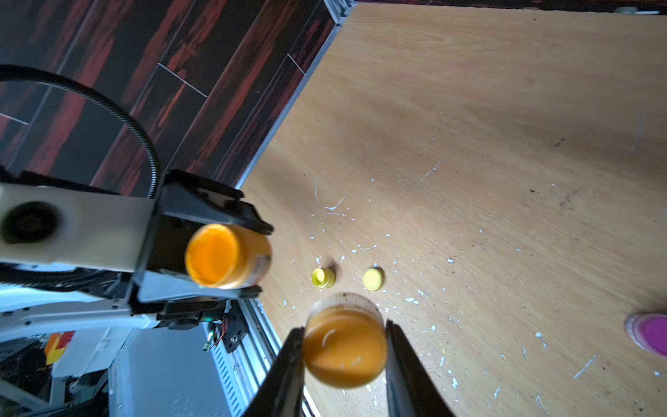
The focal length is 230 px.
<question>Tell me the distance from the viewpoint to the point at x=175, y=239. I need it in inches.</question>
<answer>7 inches or so.</answer>
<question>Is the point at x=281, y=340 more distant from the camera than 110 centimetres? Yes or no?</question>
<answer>No</answer>
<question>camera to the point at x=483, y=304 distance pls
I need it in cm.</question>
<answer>30 centimetres from the camera.</answer>
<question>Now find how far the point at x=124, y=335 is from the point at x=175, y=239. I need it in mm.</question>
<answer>They're about 902 millimetres apart.</answer>
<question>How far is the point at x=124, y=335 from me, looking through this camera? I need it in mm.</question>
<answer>Roughly 758 millimetres.</answer>
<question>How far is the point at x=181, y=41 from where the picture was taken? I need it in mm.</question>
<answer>The depth is 529 millimetres.</answer>
